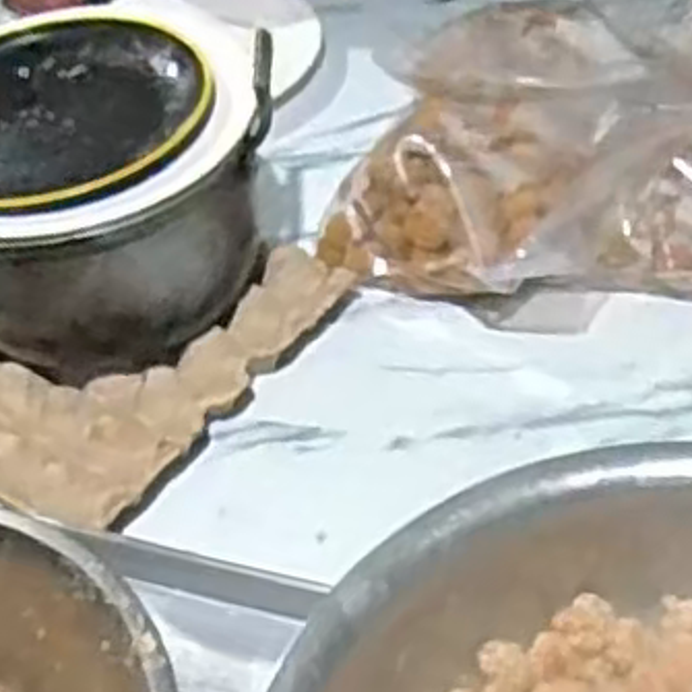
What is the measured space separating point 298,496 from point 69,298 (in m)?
0.20

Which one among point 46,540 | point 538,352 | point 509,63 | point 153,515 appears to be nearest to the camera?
point 46,540

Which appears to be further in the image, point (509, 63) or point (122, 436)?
point (509, 63)

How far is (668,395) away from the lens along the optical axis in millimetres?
831

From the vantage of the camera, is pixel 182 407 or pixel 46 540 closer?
pixel 46 540

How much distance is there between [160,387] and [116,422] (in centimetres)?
4.0

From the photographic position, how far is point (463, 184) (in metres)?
0.88

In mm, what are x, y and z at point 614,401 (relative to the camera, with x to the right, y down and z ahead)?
(185, 38, 836)

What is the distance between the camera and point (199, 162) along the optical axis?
80.1cm

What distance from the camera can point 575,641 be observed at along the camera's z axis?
2.097ft

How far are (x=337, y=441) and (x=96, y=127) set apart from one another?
26.2 cm

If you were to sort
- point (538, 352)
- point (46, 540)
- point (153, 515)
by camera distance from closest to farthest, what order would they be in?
point (46, 540), point (153, 515), point (538, 352)

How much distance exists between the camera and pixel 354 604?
1.948 feet

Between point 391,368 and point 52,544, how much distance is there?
320 millimetres

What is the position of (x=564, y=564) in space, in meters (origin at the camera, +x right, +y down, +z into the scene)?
(0.120, 0.120, 0.659)

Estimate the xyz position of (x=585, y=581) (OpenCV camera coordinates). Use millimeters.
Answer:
(132, 130, 662)

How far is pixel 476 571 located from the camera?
2.111 ft

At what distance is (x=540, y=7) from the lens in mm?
1024

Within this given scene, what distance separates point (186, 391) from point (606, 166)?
33.4 cm

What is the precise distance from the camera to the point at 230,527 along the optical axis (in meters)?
0.80

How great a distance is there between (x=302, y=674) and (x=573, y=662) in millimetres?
163

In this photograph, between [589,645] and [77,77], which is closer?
[589,645]

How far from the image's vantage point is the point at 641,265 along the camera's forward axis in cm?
86.9
